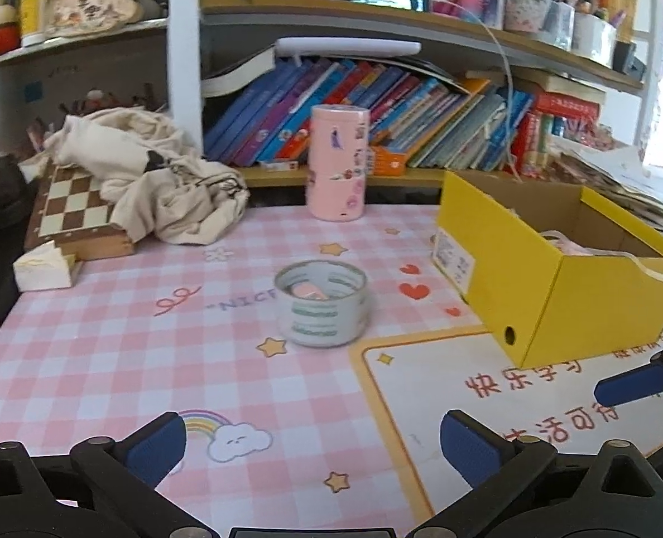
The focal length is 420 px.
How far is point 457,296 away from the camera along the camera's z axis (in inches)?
17.83

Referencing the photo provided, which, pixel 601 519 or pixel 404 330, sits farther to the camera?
pixel 404 330

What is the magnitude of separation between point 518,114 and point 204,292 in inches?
28.23

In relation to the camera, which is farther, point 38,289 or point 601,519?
point 38,289

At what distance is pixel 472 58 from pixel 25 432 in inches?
38.96

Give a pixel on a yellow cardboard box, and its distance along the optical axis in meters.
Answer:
[559, 282], 0.301 meters

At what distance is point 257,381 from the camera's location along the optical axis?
321 millimetres

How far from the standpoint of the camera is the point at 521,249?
0.34 metres

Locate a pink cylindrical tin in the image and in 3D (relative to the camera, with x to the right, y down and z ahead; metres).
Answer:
(337,162), at (0.009, -0.149, 0.571)

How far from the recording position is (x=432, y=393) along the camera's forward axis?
32.1 centimetres

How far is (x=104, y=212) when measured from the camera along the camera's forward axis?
468 millimetres

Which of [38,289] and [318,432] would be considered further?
[38,289]

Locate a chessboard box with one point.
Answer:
(76,212)

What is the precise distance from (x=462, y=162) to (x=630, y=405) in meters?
0.59

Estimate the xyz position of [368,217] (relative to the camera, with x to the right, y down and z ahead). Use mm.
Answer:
(56, -79, 637)

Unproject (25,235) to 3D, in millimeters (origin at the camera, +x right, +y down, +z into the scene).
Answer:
(-402, -57, 445)

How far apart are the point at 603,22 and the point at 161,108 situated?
33.33 inches

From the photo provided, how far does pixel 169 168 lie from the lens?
0.52m

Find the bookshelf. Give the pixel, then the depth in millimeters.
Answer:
[425, 103], 721 millimeters

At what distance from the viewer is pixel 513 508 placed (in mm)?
65

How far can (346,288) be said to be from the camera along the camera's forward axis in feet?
1.34
